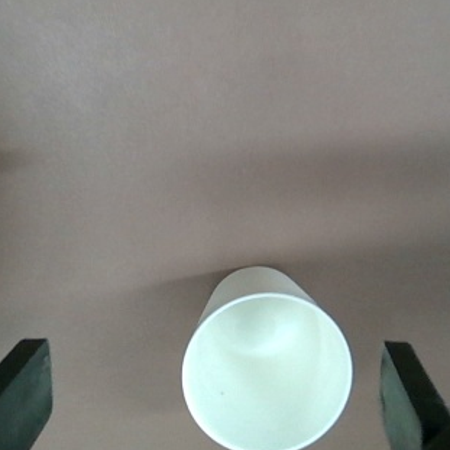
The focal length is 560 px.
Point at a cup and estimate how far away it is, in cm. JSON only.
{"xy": [266, 366], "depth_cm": 32.1}
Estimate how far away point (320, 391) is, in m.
0.27
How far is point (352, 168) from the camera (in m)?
0.33
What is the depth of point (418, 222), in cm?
33.4
